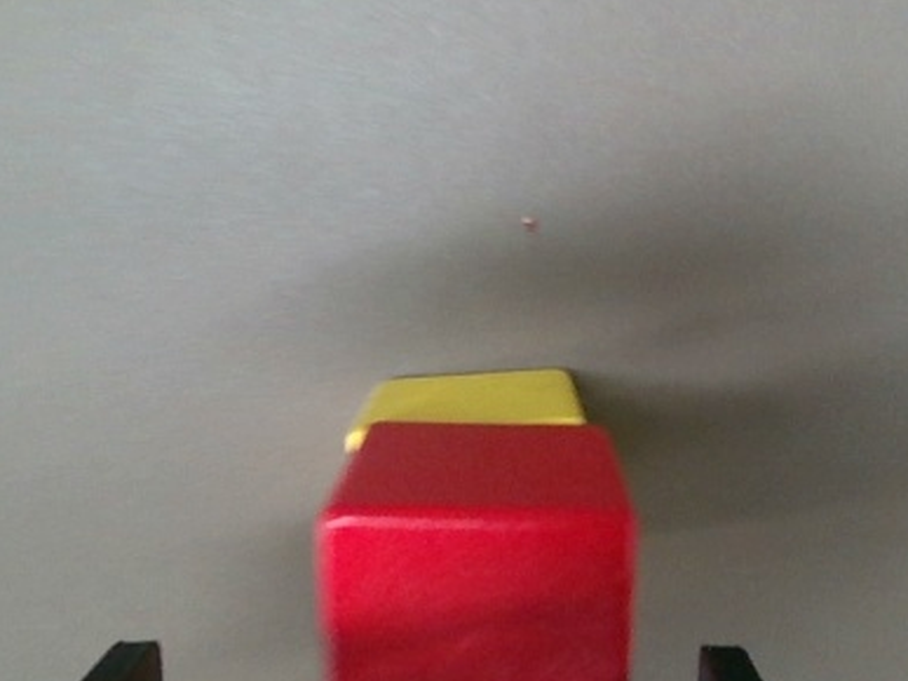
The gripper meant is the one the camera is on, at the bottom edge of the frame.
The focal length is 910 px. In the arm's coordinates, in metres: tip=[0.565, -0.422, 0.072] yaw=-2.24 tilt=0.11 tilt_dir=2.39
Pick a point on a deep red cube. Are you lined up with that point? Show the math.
Deep red cube: pixel (479, 630)
Where the gripper would land: (433, 666)
Offset right in the image ≈ 0.008 m
Offset up in the image ≈ 0.015 m
Image right, in the arm's axes = (cos(yaw), sin(yaw)) = (cos(-2.24), sin(-2.24)) = (-0.620, -0.784)
Image up, in the arm's axes = (-sin(yaw), cos(yaw)) = (0.784, -0.620)
Move = offset right * image right + offset up * image up = 0.008 * (-0.620, -0.784) + 0.015 * (0.784, -0.620) = (0.007, -0.016) m
Target = tip + move = (0.565, -0.422) + (0.007, -0.016) = (0.572, -0.438) m
Length of the move = sqrt(0.007^2 + (-0.016)^2) = 0.017 m
Lined up (within 0.02 m)? 0.017 < 0.02, so yes
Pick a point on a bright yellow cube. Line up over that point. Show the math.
Bright yellow cube: pixel (472, 395)
Where the gripper would land: (433, 666)
Offset right in the image ≈ 0.005 m
Offset up in the image ≈ 0.031 m
Image right, in the arm's axes = (cos(yaw), sin(yaw)) = (cos(-2.24), sin(-2.24)) = (-0.620, -0.784)
Image up, in the arm's axes = (-sin(yaw), cos(yaw)) = (0.784, -0.620)
Move = offset right * image right + offset up * image up = 0.005 * (-0.620, -0.784) + 0.031 * (0.784, -0.620) = (0.021, -0.023) m
Target = tip + move = (0.565, -0.422) + (0.021, -0.023) = (0.586, -0.445) m
Length of the move = sqrt(0.021^2 + (-0.023)^2) = 0.031 m
Lined up before the move (within 0.02 m)? 0.031 >= 0.02, so no
